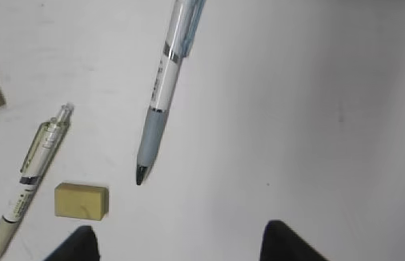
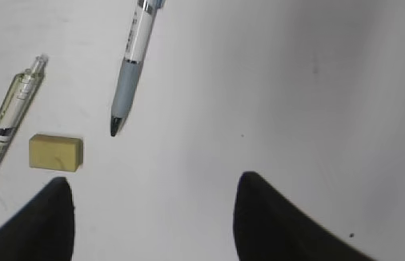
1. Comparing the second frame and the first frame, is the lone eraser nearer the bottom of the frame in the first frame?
yes
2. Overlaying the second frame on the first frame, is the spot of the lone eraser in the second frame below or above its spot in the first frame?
above
